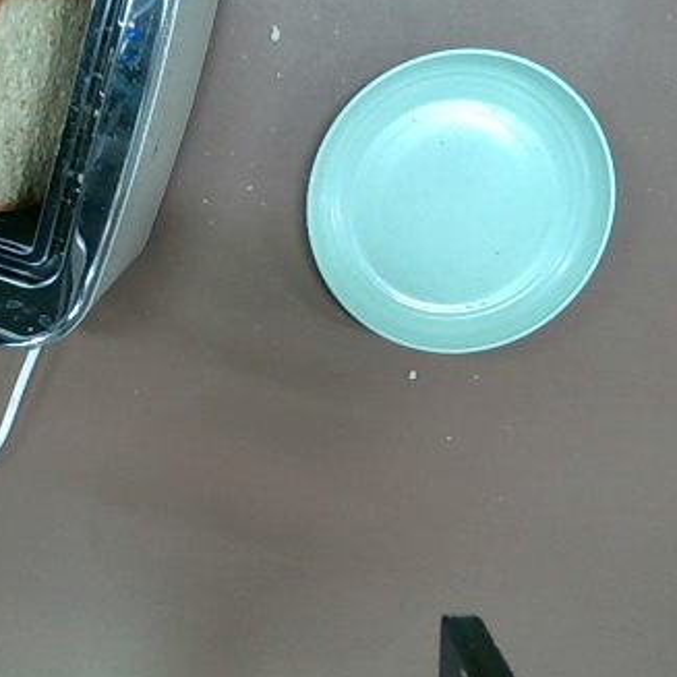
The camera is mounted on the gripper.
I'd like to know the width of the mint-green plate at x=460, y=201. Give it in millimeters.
198 mm
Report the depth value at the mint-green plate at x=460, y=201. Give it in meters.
0.537 m
